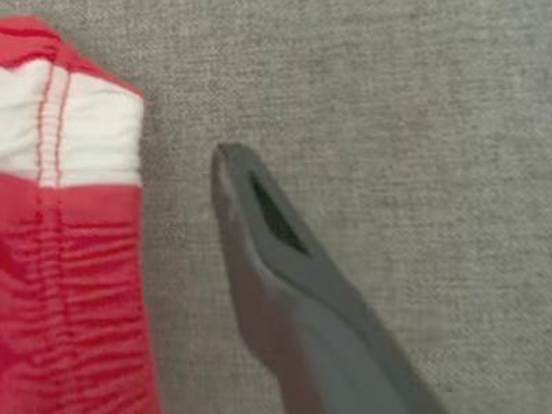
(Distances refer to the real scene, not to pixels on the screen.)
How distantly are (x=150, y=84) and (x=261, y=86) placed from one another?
0.072ft

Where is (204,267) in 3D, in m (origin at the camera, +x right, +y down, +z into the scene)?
(-0.014, 0.012, 0.132)

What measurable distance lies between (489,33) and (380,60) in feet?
0.063

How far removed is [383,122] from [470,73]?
17mm

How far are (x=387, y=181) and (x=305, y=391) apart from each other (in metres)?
0.061

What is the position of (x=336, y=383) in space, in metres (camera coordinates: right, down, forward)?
(0.006, 0.018, 0.075)

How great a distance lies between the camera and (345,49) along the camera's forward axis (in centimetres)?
13.2

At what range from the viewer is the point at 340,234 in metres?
0.132

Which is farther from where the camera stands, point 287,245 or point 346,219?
point 346,219

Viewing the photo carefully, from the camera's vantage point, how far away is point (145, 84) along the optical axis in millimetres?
133

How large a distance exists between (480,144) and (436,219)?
0.050 feet

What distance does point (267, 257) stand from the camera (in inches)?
3.53

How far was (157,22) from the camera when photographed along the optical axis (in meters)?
0.134

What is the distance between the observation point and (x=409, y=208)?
131mm

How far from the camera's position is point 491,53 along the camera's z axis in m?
0.132

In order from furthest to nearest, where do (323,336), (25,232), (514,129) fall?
(514,129)
(25,232)
(323,336)

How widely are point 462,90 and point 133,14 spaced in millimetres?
64

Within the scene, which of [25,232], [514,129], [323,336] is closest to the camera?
[323,336]

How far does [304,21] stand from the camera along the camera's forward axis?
0.133 metres

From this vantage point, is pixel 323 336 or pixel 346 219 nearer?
pixel 323 336

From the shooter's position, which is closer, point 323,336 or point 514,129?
point 323,336

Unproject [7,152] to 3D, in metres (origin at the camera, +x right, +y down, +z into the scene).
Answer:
(-0.044, -0.009, 0.104)

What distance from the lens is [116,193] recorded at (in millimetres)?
107
